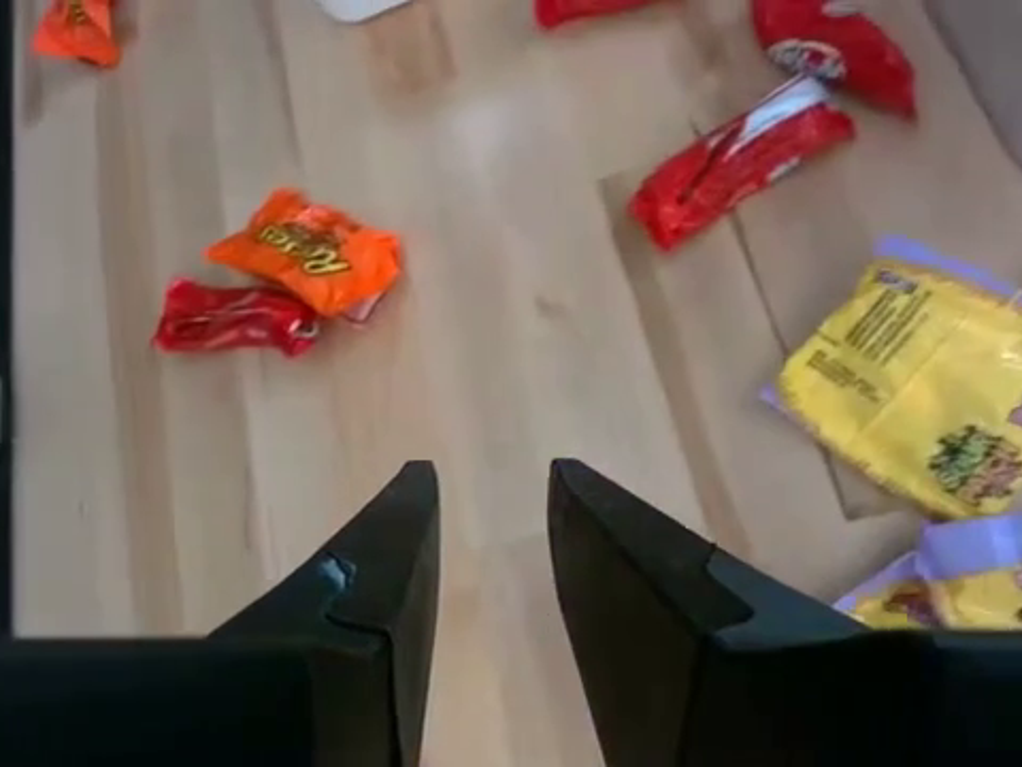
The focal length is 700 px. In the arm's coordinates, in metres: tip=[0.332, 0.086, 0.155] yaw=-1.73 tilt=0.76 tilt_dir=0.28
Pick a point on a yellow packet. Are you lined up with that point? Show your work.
Yellow packet: pixel (927, 384)
Where the gripper would land if lowered straight down: (639, 555)
Gap right in the picture ≈ 0.094 m
Gap up in the picture ≈ 0.050 m
Picture right, in the arm's axes = (cos(yaw), sin(yaw)) = (cos(-1.73), sin(-1.73)) = (-0.159, -0.987)
Picture up, in the arm's axes = (-sin(yaw), cos(yaw)) = (0.987, -0.159)
Move = gap right × picture right + gap up × picture up = 0.094 × (-0.159, -0.987) + 0.050 × (0.987, -0.159) = (0.034, -0.101) m
Target = tip + move = (0.332, 0.086) + (0.034, -0.101) = (0.366, -0.015) m
Distance to move = √(0.034² + (-0.101)²) = 0.107 m
Lined up (within 0.02 m)? 0.107 ≥ 0.02, so no
